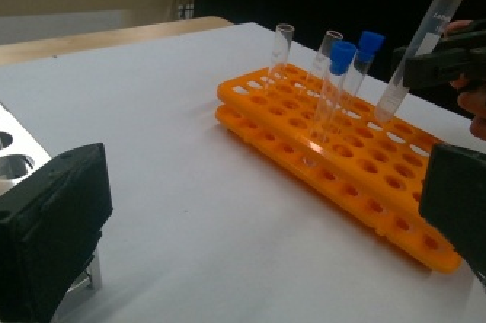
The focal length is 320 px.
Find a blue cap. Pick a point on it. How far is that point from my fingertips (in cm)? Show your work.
Where the fingertips would meet: at (257, 169), depth ≈ 11.4 cm
Blue cap: at (344, 50), depth ≈ 21.3 cm
Forward = object depth − fingertip depth = 21.3 − 11.4 = 9.9 cm
Right of the fingertips ≈ 6.7 cm
Down from the fingertips ≈ -7.4 cm
Straight-line distance = √(forward² + right² + down²) = √(9.9² + 6.7² + (-7.4)²) = 14.1 cm
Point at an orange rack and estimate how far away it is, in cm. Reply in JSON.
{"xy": [365, 170], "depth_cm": 25.4}
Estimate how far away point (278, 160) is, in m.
0.28
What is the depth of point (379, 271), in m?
0.23
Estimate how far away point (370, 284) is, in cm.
22.0
